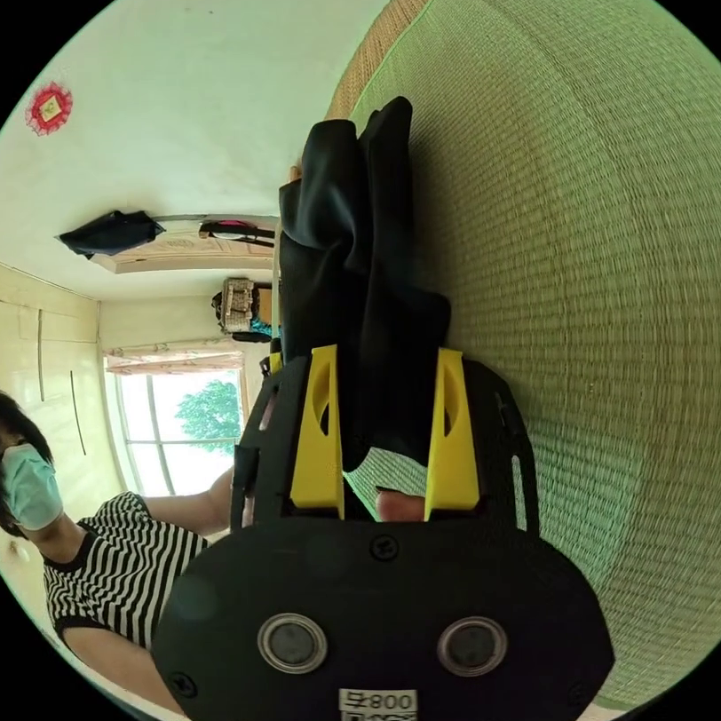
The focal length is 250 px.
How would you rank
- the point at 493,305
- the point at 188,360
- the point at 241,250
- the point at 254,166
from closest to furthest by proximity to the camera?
the point at 493,305
the point at 254,166
the point at 241,250
the point at 188,360

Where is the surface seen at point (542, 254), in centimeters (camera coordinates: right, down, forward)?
(12.0, -7.1, 12.8)

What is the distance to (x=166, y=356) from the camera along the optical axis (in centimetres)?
351.1

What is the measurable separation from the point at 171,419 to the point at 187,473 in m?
1.153

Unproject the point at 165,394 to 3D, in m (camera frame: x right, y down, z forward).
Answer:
(-3.598, 0.628, 3.808)

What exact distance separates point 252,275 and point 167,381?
2.646m

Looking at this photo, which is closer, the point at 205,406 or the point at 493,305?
the point at 493,305

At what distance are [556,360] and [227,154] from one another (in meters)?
1.568

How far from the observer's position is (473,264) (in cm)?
19.1

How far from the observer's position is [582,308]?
107mm

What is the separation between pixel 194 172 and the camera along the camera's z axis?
0.996 m

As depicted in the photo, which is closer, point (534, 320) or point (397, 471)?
point (534, 320)

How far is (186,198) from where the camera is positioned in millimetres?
1224

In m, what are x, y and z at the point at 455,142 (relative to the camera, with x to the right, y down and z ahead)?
(0.092, -0.225, 0.184)

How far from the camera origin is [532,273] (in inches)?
5.44

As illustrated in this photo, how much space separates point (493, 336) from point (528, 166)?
0.137m

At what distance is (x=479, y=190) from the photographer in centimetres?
17.2

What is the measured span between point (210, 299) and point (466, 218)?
178.06 inches

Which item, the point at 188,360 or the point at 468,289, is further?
the point at 188,360

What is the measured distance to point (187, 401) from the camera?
3949 millimetres

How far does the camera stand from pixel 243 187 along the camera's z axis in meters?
1.247

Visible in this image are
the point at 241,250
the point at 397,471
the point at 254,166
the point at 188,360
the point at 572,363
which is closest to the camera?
the point at 572,363

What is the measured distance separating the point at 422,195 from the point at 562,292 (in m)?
0.210
